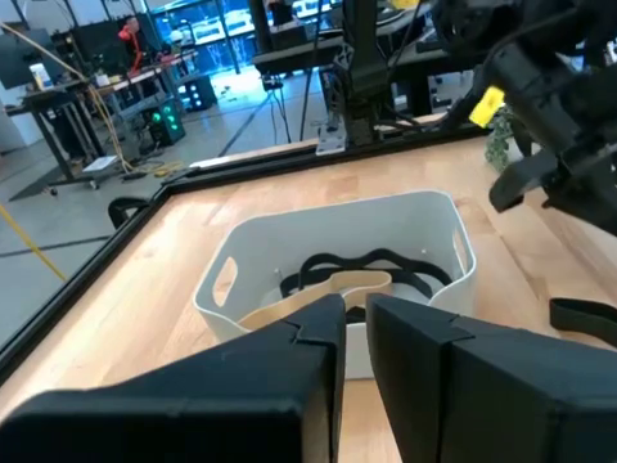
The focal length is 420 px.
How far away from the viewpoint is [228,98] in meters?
4.809

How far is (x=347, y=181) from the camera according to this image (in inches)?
24.78

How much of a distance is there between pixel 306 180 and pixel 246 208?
0.362ft

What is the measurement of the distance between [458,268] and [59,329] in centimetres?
42.1

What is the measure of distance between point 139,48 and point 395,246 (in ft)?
15.087

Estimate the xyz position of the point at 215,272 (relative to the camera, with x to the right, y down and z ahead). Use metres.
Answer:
(-0.076, 0.033, 0.340)

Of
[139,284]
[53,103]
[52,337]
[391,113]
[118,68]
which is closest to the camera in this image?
[52,337]

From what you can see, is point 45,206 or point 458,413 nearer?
point 458,413

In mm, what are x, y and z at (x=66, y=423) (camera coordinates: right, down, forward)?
(-22, 17, 37)

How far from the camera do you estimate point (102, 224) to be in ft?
10.373

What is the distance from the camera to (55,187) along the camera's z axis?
14.115 ft

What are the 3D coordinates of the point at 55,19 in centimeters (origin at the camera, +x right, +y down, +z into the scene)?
(-247.0, -206.9, 407.3)

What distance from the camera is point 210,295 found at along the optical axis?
322mm

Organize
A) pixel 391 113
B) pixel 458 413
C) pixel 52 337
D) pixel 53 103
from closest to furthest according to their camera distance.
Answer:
pixel 458 413 → pixel 52 337 → pixel 391 113 → pixel 53 103

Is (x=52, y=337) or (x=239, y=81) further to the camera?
(x=239, y=81)

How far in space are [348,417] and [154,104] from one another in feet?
14.968

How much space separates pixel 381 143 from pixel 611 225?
41.2 centimetres

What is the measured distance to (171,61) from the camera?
14.270 feet

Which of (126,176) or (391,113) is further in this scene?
(126,176)

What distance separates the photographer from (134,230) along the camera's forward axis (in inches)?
25.39

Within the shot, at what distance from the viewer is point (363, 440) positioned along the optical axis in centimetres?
25.8

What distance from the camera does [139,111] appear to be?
4.252m

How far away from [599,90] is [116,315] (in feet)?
1.611
